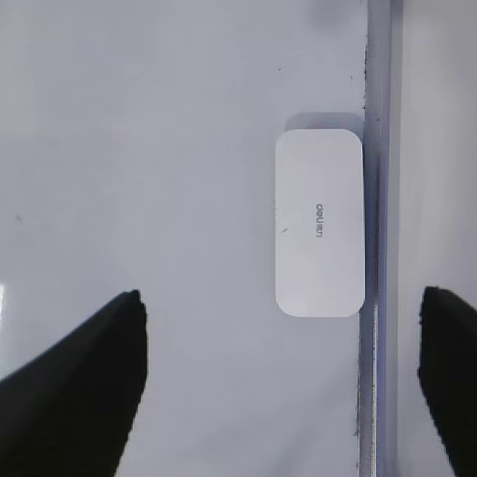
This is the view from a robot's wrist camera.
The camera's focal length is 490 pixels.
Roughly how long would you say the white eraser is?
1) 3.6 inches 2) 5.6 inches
2
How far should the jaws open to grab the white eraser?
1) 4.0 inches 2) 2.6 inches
2
